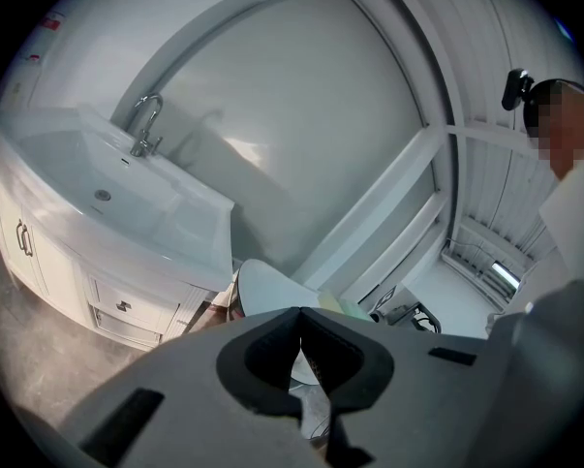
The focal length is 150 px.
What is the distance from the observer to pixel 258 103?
611mm

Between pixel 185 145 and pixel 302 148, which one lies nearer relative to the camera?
pixel 185 145

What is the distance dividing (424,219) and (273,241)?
1.984m

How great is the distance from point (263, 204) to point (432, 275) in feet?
12.881

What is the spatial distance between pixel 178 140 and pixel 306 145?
2.333 ft

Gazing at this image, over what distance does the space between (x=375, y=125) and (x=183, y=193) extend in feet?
4.239

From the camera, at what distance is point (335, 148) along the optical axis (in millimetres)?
871

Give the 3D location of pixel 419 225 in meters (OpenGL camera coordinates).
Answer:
(1.701, 0.125, -1.559)

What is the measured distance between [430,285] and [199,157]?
435.6 cm

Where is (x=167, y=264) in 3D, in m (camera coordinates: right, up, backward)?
(-0.261, -0.061, -0.250)

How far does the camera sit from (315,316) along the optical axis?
0.090 meters

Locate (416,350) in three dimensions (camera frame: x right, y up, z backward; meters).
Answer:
(0.057, -0.054, -0.043)

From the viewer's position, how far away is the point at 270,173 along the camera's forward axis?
0.833 meters

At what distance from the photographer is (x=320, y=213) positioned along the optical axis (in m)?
1.104

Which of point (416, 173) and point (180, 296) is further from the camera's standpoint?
point (416, 173)

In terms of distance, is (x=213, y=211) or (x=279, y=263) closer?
(x=213, y=211)

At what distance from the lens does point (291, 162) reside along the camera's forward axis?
32.87 inches

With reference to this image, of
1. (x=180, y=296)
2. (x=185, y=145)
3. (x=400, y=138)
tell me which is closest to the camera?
(x=180, y=296)

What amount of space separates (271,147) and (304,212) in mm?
492

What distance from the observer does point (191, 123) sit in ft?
1.824

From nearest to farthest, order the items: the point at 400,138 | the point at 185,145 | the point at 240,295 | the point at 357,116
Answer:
the point at 240,295
the point at 185,145
the point at 357,116
the point at 400,138

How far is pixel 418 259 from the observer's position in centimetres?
201.5

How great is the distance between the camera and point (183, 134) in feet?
1.861
